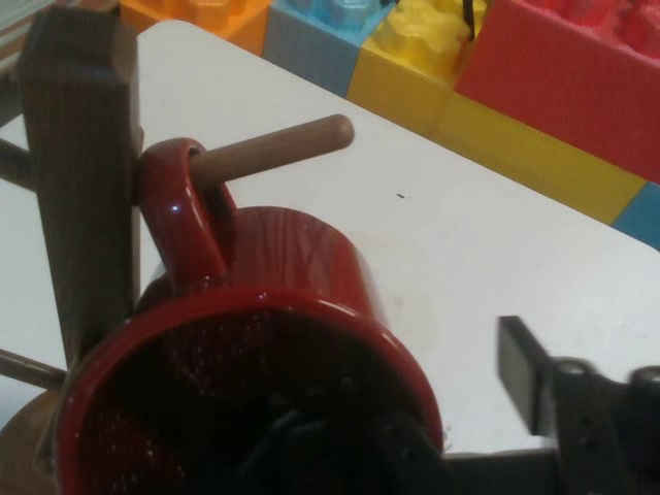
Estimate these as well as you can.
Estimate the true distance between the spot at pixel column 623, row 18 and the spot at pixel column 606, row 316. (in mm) around 498 millimetres
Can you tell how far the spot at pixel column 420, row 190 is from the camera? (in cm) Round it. around 61 centimetres
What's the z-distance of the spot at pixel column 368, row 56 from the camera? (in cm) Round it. around 95 centimetres
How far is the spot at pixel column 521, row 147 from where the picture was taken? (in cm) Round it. around 94 centimetres
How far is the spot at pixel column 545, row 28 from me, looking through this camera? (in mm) around 814 millimetres
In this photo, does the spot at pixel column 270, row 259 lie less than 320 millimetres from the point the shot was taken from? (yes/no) yes
